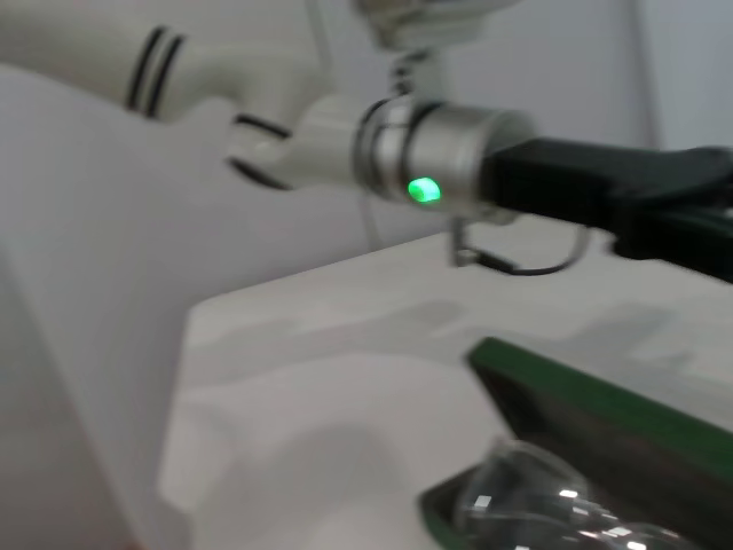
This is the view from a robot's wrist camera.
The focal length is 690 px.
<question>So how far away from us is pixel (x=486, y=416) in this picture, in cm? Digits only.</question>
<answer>41.2</answer>
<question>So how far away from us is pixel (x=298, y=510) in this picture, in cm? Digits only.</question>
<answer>36.9</answer>
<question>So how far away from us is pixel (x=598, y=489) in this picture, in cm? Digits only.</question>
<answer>31.6</answer>
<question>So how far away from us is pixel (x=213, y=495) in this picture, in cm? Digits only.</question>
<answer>40.2</answer>
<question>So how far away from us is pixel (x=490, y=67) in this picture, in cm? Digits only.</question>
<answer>77.4</answer>
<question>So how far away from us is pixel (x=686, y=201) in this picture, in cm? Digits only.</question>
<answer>31.6</answer>
